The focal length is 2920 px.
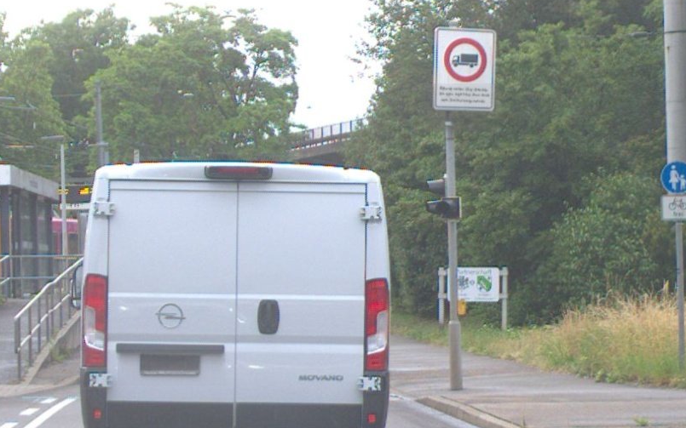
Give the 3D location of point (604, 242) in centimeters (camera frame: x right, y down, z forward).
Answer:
(491, 54, 5493)

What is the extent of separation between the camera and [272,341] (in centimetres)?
1831

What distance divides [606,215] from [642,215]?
1.34 meters

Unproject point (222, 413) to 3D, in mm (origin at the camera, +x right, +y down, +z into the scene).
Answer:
(-754, 1247, 18314)

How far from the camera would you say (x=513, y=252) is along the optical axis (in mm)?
58004

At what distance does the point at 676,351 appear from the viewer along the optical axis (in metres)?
37.0

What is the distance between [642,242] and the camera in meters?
53.5

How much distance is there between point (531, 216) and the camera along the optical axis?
56889mm

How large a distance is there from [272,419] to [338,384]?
47 cm

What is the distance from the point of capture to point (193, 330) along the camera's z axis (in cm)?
1829

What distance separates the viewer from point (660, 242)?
52.9m

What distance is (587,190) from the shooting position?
58550 millimetres

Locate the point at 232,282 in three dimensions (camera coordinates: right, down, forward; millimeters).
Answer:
(-696, 425, 18320)

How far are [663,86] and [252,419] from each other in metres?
40.2

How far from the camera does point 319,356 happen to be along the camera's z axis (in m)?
18.3
